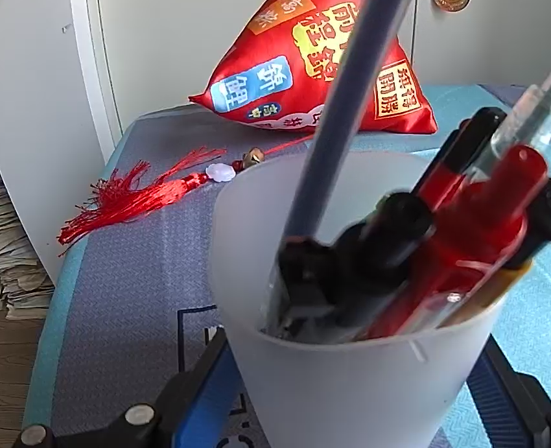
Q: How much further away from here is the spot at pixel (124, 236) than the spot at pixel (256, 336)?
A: 179 mm farther.
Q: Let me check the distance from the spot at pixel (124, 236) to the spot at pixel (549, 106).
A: About 244 mm apart.
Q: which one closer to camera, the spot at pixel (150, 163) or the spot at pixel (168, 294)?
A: The spot at pixel (168, 294), it seems.
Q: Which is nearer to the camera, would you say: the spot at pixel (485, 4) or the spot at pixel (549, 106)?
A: It's the spot at pixel (549, 106).
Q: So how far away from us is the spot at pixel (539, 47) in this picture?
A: I'd estimate 609 mm.
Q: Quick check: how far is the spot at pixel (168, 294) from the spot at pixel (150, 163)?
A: 161 mm
